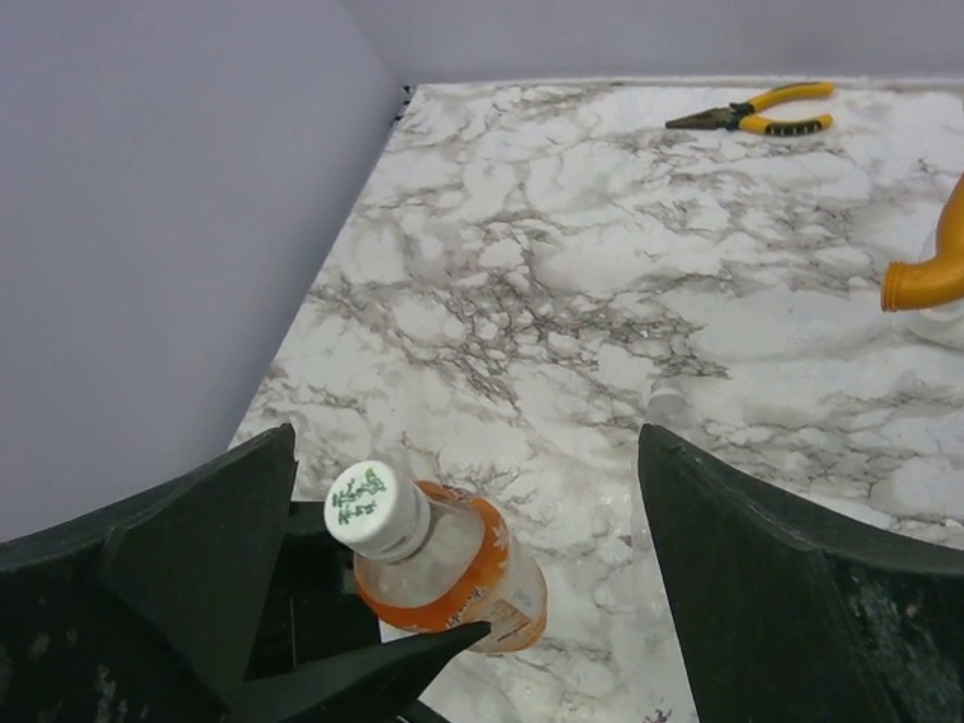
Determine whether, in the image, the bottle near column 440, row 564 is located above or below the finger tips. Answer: In the image, the bottle near column 440, row 564 is below the finger tips.
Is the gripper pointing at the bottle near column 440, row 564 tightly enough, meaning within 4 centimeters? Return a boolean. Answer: false
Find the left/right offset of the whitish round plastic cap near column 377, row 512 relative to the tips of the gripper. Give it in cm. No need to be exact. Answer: Just about 3 centimeters to the left.
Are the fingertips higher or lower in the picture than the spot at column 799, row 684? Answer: In the picture, the fingertips appear higher than the spot at column 799, row 684.
